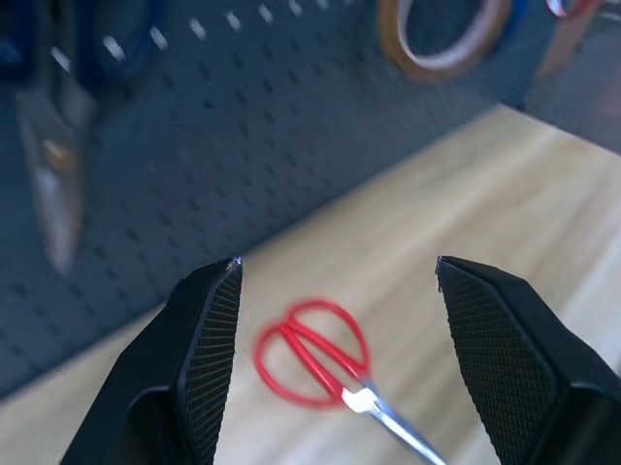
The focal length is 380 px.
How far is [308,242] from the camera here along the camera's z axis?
0.388m

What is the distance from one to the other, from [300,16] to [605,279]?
1.208ft

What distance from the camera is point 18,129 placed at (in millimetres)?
177

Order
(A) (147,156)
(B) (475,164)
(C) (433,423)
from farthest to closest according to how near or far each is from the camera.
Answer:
1. (B) (475,164)
2. (C) (433,423)
3. (A) (147,156)

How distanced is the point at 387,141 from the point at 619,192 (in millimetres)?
295

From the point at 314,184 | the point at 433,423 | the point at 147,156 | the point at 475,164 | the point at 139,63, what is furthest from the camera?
the point at 475,164

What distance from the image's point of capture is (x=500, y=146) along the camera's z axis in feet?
1.703

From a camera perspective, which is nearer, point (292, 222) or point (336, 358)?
point (336, 358)

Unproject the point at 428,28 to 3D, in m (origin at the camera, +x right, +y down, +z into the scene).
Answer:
(0.104, -0.181, 0.333)

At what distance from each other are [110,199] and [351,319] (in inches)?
8.01

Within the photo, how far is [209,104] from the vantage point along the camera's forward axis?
0.788ft

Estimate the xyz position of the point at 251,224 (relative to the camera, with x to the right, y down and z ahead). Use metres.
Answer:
(-0.052, -0.009, 0.346)

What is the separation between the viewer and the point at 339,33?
0.278m

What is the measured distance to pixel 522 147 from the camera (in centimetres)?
51.8

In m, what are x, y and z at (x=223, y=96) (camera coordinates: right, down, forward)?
(-0.055, -0.088, 0.245)

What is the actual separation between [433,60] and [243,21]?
0.543 ft

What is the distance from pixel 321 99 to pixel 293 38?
62mm

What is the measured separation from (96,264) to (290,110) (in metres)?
0.178

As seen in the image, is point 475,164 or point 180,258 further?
point 475,164

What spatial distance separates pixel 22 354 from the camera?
0.265m

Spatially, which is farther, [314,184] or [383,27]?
[314,184]

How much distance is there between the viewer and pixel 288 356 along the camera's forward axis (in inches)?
11.92

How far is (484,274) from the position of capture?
0.279 feet
